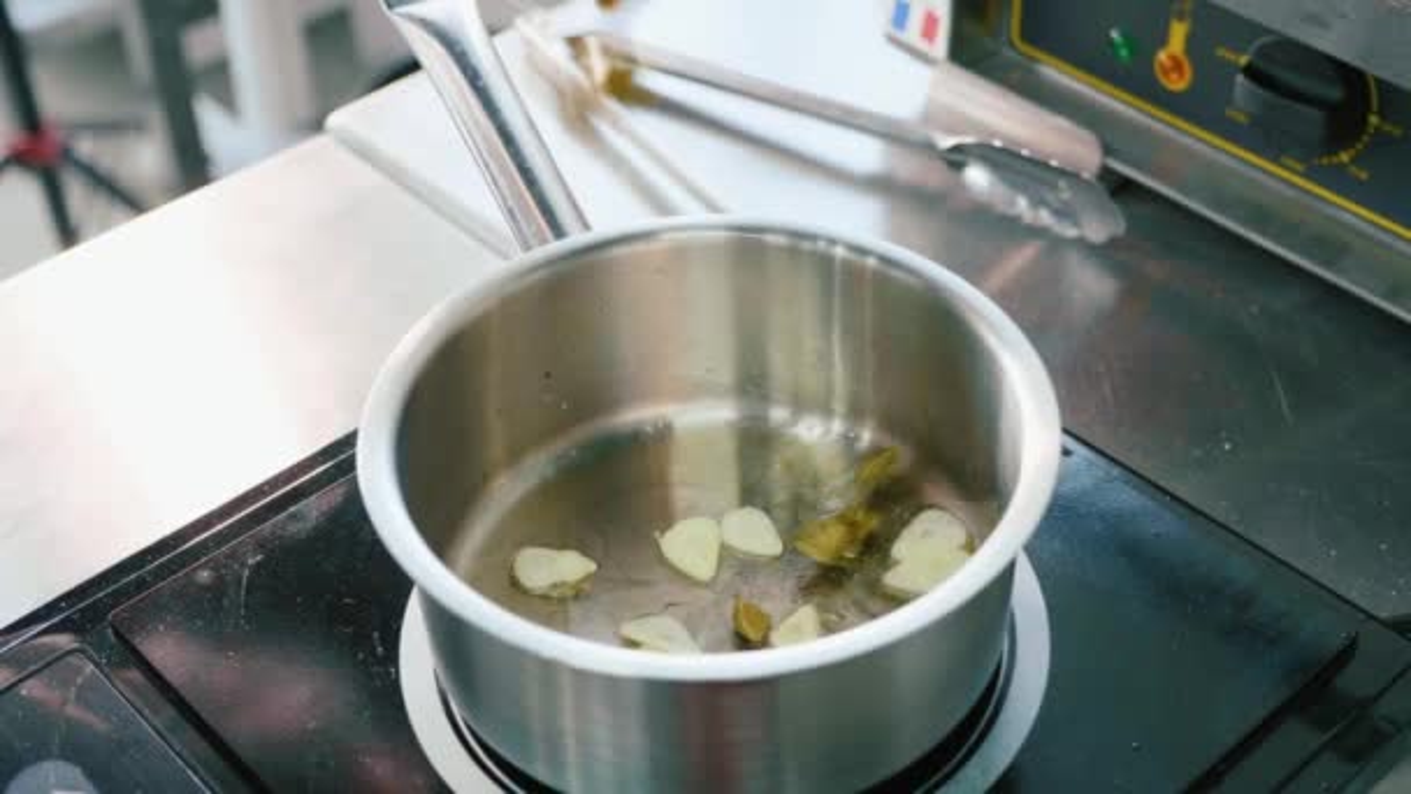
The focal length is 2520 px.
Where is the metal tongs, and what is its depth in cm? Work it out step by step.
Position in the image: (968, 154)
Edges: (569, 38), (1122, 214)
Size in pixels = sqrt((1122 - 569)^2 + (214 - 38)^2) = 580 px
True size: about 22.1 cm
Depth = focal length * true size / size in pixels = 2520 * 22.1 / 580 = 96.0 cm
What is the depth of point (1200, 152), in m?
0.938
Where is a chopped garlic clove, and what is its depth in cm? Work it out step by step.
Position in the image: (551, 572)
Edges: (511, 567), (590, 574)
Size in pixels = sqrt((590 - 511)^2 + (574 - 567)^2) = 79 px
True size: about 2.5 cm
Depth = focal length * true size / size in pixels = 2520 * 2.5 / 79 = 79.7 cm
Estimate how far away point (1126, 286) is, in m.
0.928
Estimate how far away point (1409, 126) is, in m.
0.854
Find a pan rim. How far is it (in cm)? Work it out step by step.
Position in the image: (713, 662)
Edges: (358, 474), (1054, 460)
Size in pixels = sqrt((1054 - 358)^2 + (474 - 460)^2) = 696 px
True size: about 18.7 cm
Depth = focal length * true size / size in pixels = 2520 * 18.7 / 696 = 67.7 cm
